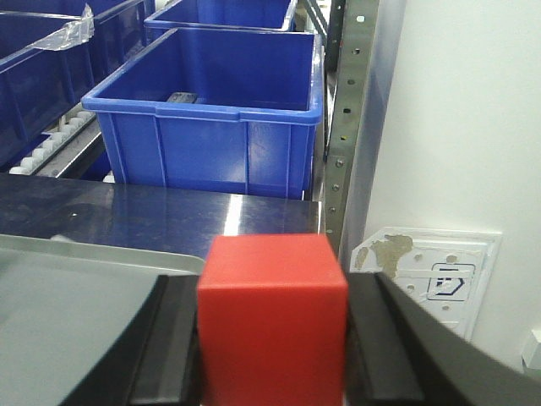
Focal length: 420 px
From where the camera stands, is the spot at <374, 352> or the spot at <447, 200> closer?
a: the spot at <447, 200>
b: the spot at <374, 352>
b
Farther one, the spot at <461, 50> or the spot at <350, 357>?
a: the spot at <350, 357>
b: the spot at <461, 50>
b
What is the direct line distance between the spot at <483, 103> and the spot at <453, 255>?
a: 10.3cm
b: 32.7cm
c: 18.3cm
b
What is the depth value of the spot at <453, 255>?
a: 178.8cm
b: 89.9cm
b
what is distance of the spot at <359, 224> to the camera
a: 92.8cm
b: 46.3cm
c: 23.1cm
a
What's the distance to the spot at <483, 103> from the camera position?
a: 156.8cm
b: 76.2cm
b
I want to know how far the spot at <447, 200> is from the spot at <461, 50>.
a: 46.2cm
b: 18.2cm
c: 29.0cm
c
